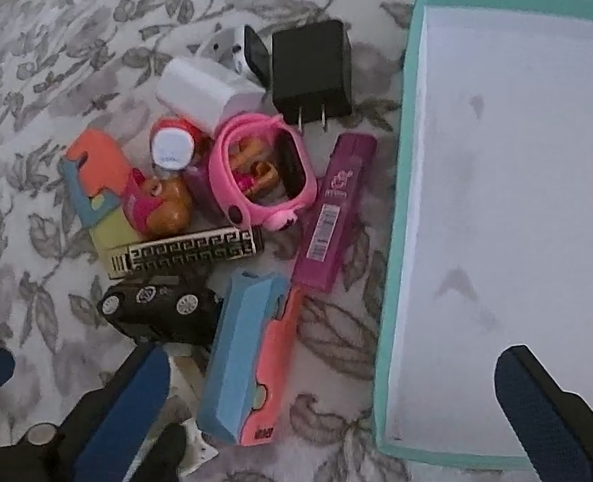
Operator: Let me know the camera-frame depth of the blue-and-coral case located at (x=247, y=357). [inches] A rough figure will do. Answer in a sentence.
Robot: The distance between the lens and the blue-and-coral case located at (x=247, y=357) is 6 in.
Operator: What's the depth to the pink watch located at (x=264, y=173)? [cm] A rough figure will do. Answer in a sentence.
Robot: In this image, the depth of the pink watch located at (x=264, y=173) is roughly 21 cm.
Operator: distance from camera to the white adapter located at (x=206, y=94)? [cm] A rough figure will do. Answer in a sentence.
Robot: The distance between the lens and the white adapter located at (x=206, y=94) is 19 cm.
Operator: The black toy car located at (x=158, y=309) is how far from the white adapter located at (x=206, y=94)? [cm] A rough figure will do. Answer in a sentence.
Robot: The straight-line distance between the white adapter located at (x=206, y=94) and the black toy car located at (x=158, y=309) is 10 cm.
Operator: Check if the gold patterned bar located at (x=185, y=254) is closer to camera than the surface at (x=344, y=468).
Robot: nope
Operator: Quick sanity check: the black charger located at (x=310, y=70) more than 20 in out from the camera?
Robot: nope
